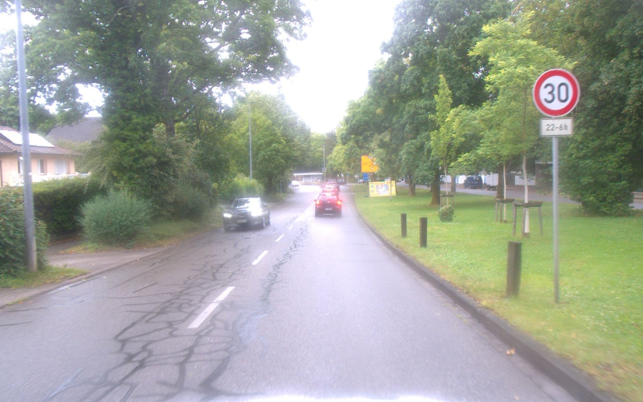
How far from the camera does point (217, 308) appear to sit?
7374 mm

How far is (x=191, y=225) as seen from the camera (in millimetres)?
23746

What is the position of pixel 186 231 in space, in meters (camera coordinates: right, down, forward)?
(-5.71, 1.23, 23.23)

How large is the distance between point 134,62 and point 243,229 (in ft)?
33.6

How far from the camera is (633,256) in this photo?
11988 millimetres

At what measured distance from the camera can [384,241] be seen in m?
17.9

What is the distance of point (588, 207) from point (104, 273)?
70.8 ft

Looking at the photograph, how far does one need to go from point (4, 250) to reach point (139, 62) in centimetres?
848

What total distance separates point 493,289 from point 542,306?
43.5 inches

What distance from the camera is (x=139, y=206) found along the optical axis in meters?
18.2

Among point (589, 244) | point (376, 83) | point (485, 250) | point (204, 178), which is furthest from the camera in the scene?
point (376, 83)

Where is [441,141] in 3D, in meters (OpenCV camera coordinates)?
(7.06, -3.34, 32.02)

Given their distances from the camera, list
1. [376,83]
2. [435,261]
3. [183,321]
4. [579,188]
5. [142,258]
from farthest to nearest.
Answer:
[376,83], [579,188], [142,258], [435,261], [183,321]

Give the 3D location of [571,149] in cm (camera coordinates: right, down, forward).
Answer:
(1192, -235, 2594)

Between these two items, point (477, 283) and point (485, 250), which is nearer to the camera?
point (477, 283)

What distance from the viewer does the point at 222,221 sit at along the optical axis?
31.0 meters

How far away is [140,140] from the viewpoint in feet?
61.1

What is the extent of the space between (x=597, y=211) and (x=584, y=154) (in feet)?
8.42

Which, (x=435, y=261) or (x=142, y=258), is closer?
(x=435, y=261)

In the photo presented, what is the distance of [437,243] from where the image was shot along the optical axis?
14623 mm

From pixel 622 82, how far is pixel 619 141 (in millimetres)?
3615

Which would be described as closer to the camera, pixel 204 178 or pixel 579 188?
pixel 579 188

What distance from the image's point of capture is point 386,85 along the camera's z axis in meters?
42.6
